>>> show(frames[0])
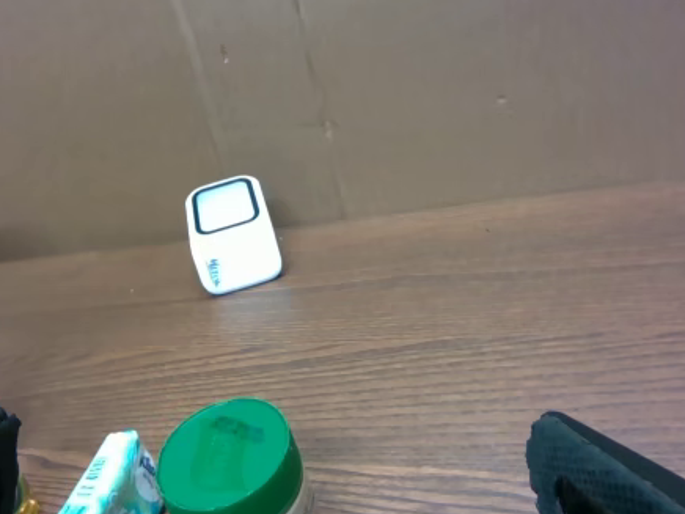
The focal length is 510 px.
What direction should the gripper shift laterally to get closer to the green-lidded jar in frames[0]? Left.
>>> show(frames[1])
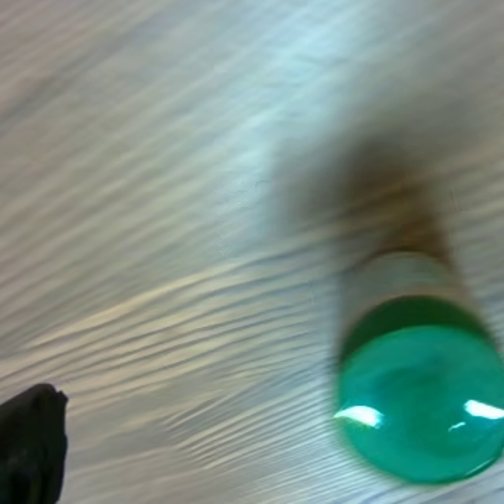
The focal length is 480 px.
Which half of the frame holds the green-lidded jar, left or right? Right.
